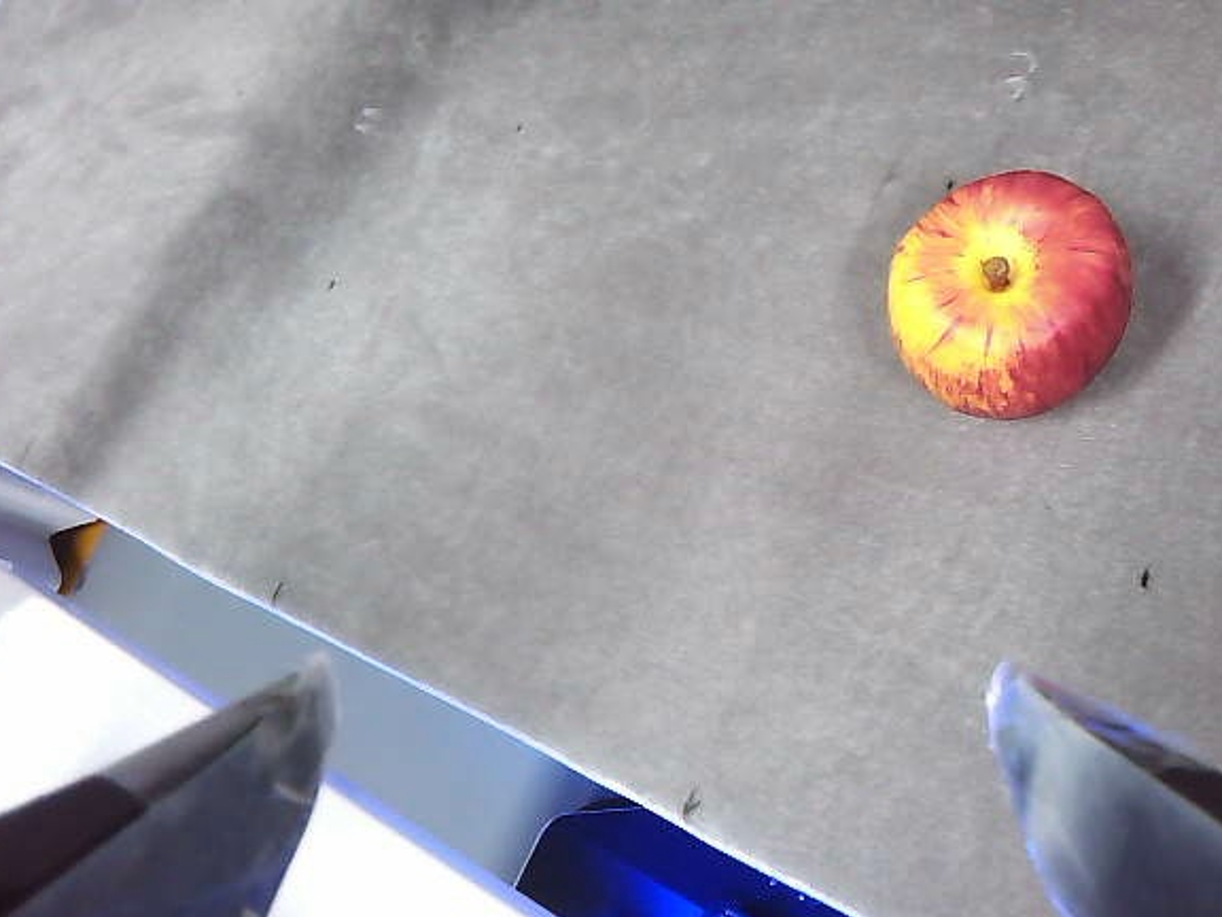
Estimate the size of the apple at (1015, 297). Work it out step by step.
Physical size ≈ 7.1 cm
Edge pixels: (928, 210), (1095, 377)
Size in pixels = √((1095 - 928)² + (377 - 210)²) = 236 px
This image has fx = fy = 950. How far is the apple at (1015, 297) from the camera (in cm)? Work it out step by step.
Depth = focal length × physical size / size in pixels = 950 × 7.1 / 236 = 28.6 cm
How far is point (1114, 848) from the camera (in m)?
0.105
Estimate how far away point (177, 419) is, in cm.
49.5
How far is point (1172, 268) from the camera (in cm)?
32.3
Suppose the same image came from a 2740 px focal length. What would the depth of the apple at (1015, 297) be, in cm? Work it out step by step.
Depth = focal length × physical size / size in pixels = 2740 × 7.1 / 236 = 82.4 cm
